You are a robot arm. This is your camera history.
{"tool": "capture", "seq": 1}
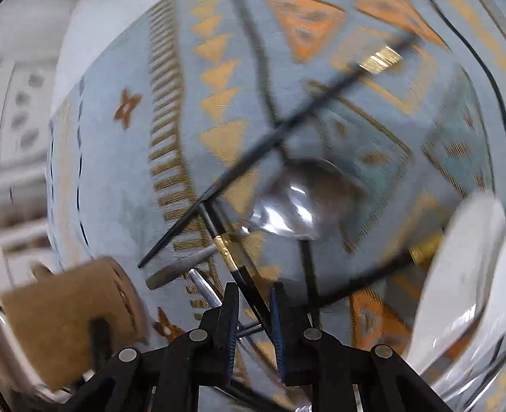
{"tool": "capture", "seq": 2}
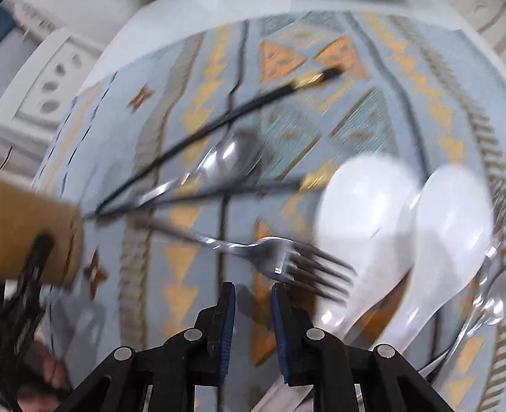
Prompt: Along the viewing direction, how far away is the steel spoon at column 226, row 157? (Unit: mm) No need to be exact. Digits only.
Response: 160

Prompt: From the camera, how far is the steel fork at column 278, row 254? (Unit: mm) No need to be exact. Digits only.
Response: 120

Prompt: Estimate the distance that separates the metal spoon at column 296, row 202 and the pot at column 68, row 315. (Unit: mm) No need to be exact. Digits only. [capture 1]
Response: 198

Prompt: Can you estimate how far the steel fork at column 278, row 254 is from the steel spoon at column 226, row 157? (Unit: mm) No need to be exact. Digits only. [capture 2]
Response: 79

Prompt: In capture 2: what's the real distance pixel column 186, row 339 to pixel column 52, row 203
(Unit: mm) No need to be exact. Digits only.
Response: 206

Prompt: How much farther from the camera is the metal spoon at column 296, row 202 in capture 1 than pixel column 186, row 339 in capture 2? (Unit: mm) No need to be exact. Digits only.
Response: 36

